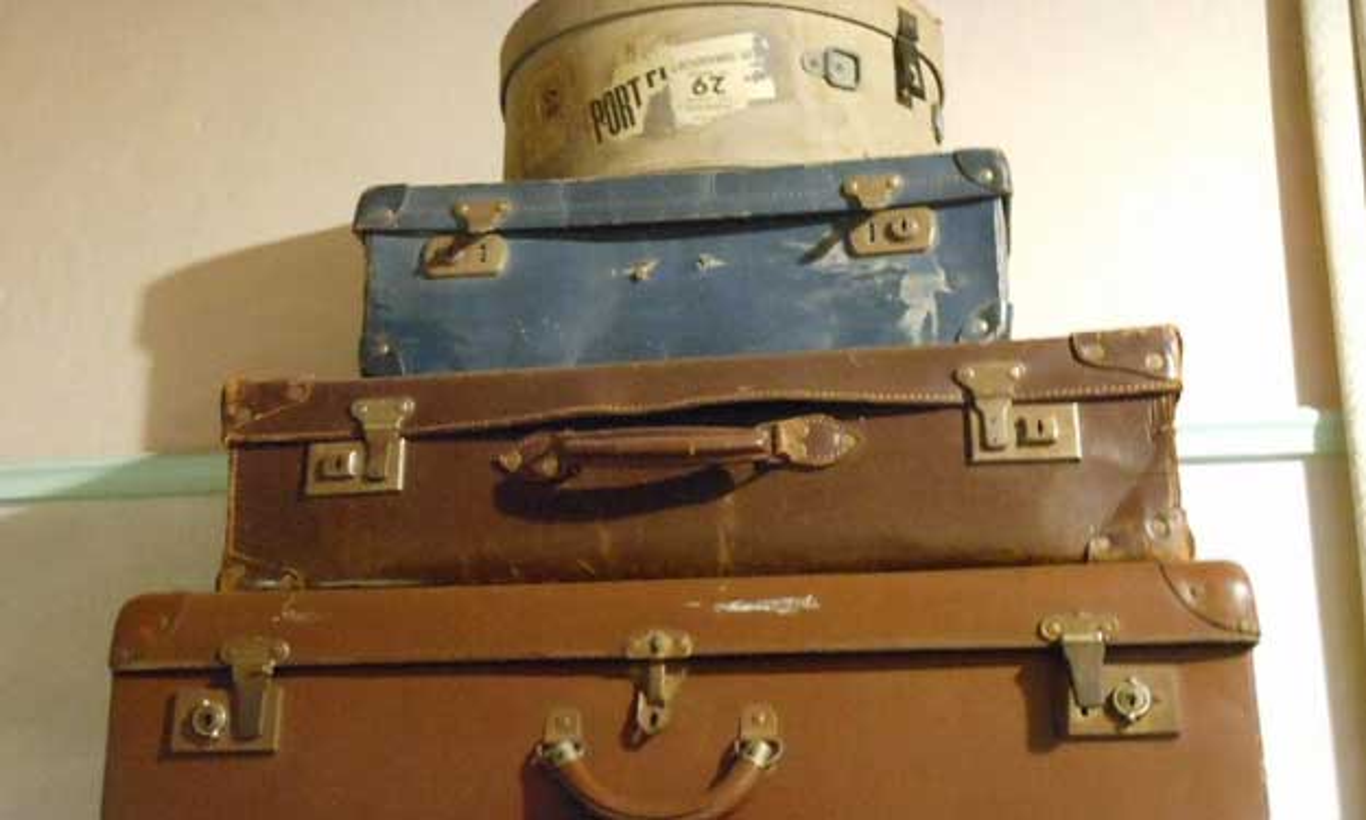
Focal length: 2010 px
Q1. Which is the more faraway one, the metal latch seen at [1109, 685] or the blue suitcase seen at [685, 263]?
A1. The blue suitcase.

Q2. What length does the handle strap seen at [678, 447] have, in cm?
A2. 20.6 cm.

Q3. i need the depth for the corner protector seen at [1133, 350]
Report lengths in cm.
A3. 115.1 cm.

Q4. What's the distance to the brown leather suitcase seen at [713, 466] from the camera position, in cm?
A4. 117.0 cm.

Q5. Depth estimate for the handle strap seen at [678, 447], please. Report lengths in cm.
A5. 114.0 cm.

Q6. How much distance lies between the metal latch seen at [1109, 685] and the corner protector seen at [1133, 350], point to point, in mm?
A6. 195 mm.

